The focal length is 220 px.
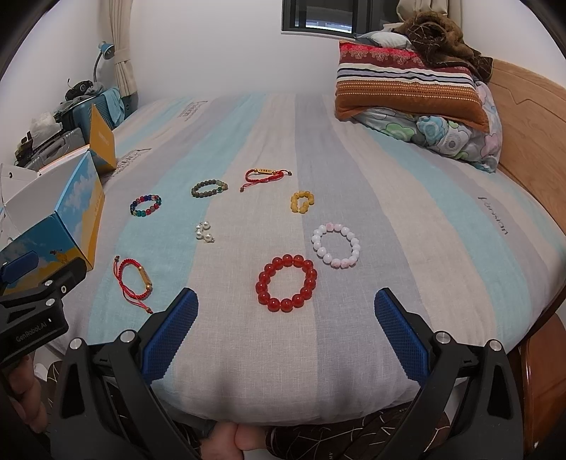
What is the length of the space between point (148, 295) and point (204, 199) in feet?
0.637

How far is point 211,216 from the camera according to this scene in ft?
1.067

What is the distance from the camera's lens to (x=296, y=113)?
0.847m

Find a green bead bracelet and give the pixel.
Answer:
(209,188)

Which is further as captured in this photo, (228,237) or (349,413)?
(228,237)

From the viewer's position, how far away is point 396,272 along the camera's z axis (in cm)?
26.3

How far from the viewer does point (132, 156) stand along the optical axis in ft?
1.781

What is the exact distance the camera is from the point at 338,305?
9.03 inches

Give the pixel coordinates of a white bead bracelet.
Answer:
(336, 246)

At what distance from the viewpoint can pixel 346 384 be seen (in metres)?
0.165

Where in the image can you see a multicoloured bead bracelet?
[146,205]

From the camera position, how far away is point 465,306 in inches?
8.56

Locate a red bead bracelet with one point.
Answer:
(287,283)

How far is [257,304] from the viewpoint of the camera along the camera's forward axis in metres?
0.228

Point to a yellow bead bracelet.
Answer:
[301,202]

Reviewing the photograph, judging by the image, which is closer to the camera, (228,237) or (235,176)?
(228,237)

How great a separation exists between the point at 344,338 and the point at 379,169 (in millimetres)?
424

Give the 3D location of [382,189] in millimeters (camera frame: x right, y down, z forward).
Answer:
(193, -86, 416)

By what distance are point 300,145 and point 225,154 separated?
0.677 ft

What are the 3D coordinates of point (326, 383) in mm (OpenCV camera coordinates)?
(35, 143, 166)

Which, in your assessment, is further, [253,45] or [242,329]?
[253,45]
